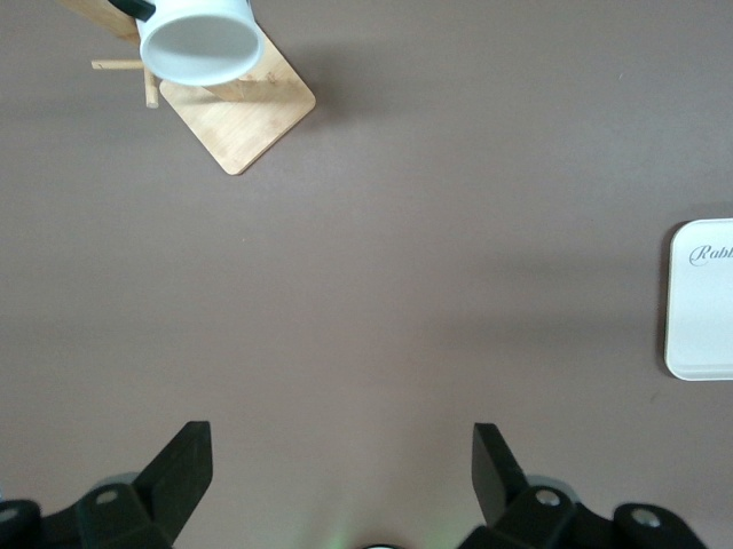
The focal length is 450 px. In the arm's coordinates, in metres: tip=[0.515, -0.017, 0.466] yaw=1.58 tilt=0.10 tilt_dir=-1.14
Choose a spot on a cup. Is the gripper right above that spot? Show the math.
Cup: at (197, 42)
Spot straight below the gripper: (392, 280)
Gap right in the image ≈ -0.141 m
Gap up in the image ≈ 0.227 m
Image right, in the arm's axes = (cos(yaw), sin(yaw)) = (cos(1.58), sin(1.58)) = (-0.009, 1.000)
Image up, in the arm's axes = (-sin(yaw), cos(yaw)) = (-1.000, -0.009)
Move = gap right × image right + gap up × image up = -0.141 × (-0.009, 1.000) + 0.227 × (-1.000, -0.009) = (-0.226, -0.143) m
Target = tip + move = (0.515, -0.017) + (-0.226, -0.143) = (0.289, -0.160) m
Distance to move = √((-0.226)² + (-0.143)²) = 0.267 m
Lined up (within 0.02 m)? 0.267 ≥ 0.02, so no
